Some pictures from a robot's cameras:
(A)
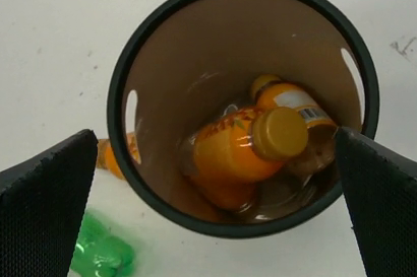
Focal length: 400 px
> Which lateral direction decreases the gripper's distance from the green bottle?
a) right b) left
b
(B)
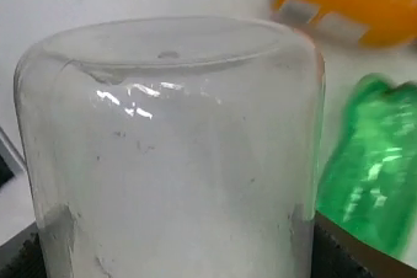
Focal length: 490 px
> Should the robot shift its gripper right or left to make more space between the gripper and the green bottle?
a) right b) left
b
